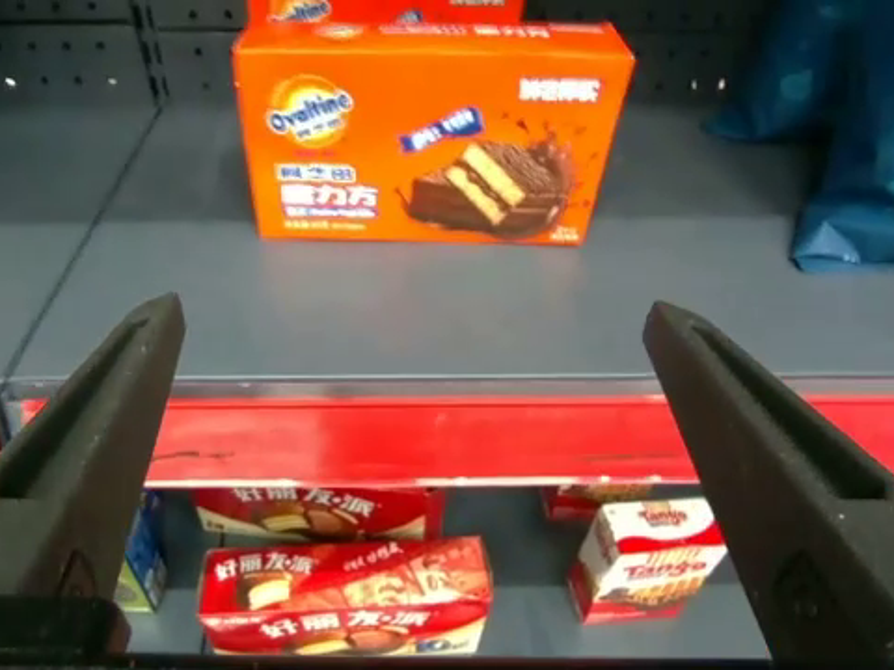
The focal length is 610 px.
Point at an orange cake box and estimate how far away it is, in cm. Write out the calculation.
Location: (429, 127)
Edge pixels: (244, 134), (611, 134)
Span in pixels = 611 − 244 = 367 px
Physical span ≈ 17.7 cm
Distance from the camera = focal length × physical span / span in pixels = 610 × 17.7 / 367 = 29.4 cm
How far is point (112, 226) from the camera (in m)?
0.34
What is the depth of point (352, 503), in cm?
58.9
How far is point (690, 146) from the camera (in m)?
0.43
